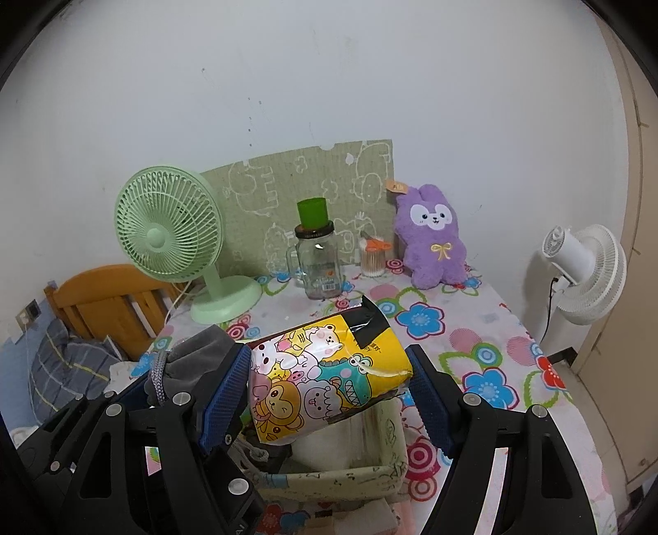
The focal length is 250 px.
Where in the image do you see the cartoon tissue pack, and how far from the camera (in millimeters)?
(329, 379), 98 millimeters

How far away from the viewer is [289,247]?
0.591 m

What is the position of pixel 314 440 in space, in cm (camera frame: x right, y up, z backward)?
(-1.2, -15.6, -21.4)

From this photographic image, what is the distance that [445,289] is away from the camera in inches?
17.81

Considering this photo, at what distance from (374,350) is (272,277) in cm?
52.2

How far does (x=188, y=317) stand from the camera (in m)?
0.500

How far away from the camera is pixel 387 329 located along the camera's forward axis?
11.0 centimetres

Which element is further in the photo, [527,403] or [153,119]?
[153,119]

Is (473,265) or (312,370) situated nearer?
(312,370)

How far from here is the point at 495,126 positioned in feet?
1.385

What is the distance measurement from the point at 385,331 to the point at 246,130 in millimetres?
528

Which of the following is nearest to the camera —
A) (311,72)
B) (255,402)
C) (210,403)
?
(210,403)

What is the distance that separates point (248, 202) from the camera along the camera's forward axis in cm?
53.7

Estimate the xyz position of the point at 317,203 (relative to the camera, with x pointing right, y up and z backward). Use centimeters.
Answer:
(-1.6, 13.3, -41.4)

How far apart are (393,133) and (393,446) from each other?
538mm

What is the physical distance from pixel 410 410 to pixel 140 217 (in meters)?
0.472

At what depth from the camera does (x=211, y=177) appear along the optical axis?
19.80 inches

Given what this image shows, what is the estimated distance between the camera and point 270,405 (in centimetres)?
9.5
